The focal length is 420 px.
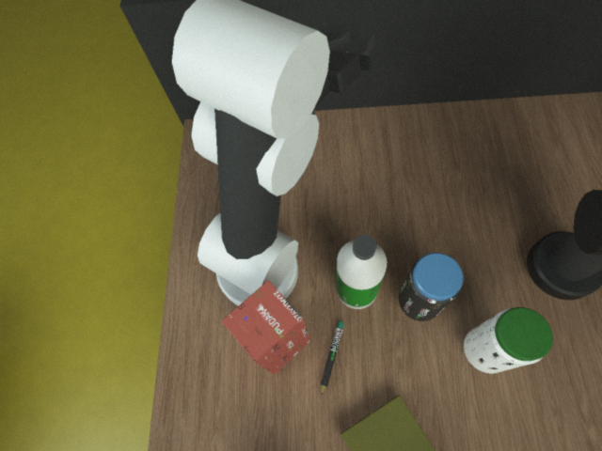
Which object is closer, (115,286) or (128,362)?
(128,362)

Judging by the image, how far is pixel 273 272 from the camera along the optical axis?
2.036 feet

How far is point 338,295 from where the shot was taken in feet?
2.37

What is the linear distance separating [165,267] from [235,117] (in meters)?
1.18

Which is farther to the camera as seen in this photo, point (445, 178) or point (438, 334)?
point (445, 178)

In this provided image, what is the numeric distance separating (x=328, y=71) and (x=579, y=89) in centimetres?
59.9

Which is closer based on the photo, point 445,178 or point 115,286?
point 445,178

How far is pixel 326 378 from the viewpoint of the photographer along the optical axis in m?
0.66

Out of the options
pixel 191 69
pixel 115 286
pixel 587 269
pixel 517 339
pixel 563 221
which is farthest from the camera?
pixel 115 286

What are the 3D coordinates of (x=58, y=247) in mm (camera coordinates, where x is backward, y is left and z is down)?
(-1562, 896, 82)

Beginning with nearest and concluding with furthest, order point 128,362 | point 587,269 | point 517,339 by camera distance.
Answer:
point 517,339, point 587,269, point 128,362

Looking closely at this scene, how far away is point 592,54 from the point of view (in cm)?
76.4

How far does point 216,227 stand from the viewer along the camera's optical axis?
627 millimetres

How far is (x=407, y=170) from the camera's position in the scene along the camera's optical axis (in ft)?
2.67

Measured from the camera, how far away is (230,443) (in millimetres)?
643

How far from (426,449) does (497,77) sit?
67.0cm

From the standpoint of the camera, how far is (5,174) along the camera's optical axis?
5.634ft

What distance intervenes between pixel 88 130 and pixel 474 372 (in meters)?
1.74

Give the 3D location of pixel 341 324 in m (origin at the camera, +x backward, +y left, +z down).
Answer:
(-0.693, -0.067, 0.163)

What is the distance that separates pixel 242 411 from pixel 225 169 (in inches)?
15.51

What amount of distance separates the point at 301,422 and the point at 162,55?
0.66 m

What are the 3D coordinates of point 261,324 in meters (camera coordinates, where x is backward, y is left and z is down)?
(-0.529, 0.049, 0.124)

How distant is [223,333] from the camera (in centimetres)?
71.3
